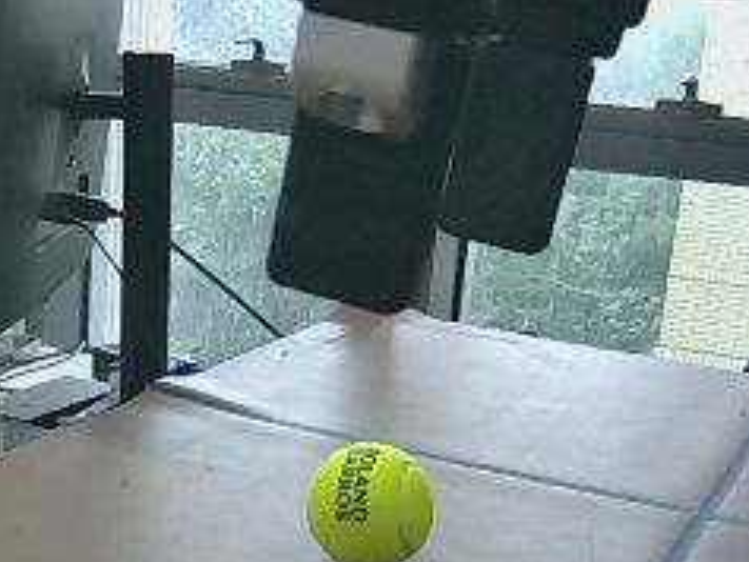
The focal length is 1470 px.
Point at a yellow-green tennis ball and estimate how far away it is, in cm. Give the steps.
Pixel: (374, 490)
Opposite edges: (308, 508), (431, 508)
Apparent span = 431 - 308 = 123 px
Real span ~ 6.5 cm
Distance from the camera = focal length * real span / apparent span = 1470 * 6.5 / 123 = 77.7 cm
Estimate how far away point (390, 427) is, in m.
1.070
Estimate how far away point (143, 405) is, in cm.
107.5
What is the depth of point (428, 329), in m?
1.401
